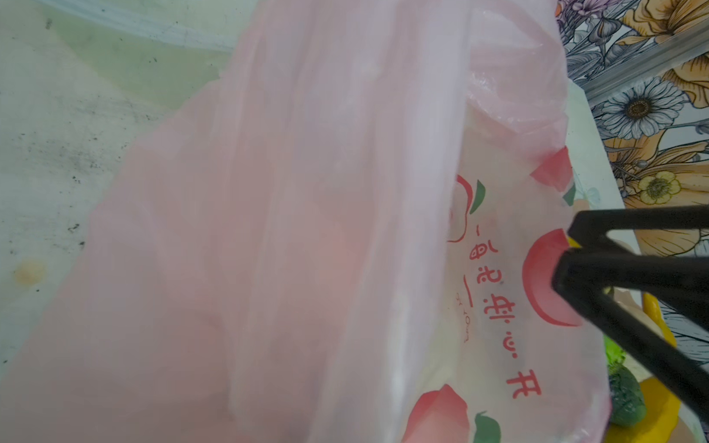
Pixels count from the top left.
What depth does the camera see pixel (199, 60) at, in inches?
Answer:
Close to 8 in.
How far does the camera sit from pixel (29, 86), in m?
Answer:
0.14 m or so.
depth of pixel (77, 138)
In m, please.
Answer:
Estimated at 0.15 m.
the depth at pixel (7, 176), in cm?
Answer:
About 13 cm.
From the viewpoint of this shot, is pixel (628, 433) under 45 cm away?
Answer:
Yes
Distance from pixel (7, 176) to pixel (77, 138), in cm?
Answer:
About 4 cm.
